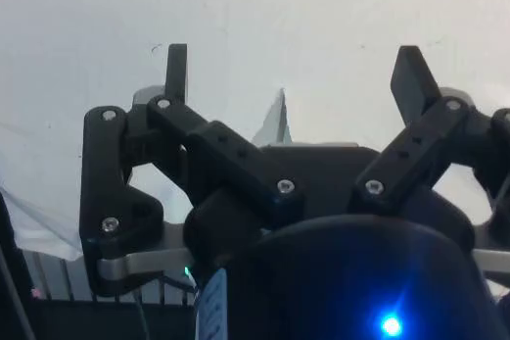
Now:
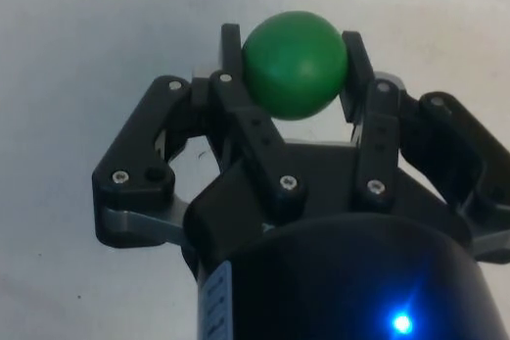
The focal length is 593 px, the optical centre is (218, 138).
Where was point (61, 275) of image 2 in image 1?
[65, 141]
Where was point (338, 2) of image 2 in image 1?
out of view
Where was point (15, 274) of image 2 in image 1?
[32, 142]
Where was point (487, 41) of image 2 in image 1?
out of view
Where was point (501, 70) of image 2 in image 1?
out of view
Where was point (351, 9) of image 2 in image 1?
out of view
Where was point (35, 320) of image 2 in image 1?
[50, 175]
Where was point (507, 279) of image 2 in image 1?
[368, 123]
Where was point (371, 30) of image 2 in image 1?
out of view
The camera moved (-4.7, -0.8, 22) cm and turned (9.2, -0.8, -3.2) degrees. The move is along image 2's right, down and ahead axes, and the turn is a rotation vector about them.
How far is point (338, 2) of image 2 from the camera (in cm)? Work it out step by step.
In image 1: out of view, so can't triangulate
Estimated depth ≈ 36.1 cm
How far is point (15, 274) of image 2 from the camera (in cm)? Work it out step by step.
In image 1: (32, 142)
Lens distortion: small
Corrected for the turn = (32, 142) rotated by (-9.2, 0.8, 3.2) degrees = (36, 228)
Parallax in y = 228 − 274 = -46 px
Pixels from centre = 228 − 138 = 90 px
Depth = (focal length × move down − pixels from centre × move ahead) ÷ parallax = (593 × (-0.8) − 90 × 22) ÷ (-46) = (-474.4 − 1980) ÷ (-46) = -2454.4 ÷ (-46) = 53.4 cm
